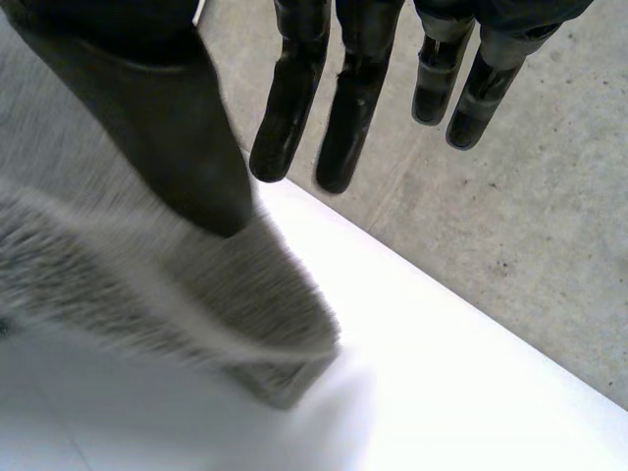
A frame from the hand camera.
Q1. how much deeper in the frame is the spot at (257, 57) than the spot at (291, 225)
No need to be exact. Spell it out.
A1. Eleven inches.

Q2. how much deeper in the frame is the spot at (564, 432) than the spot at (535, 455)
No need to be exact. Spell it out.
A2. Two inches.

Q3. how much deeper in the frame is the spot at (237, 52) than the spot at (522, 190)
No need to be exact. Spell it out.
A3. Ten inches.

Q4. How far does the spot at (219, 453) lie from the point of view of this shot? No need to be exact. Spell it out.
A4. Seven inches.

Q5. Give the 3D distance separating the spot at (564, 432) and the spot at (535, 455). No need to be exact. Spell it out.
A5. Three inches.

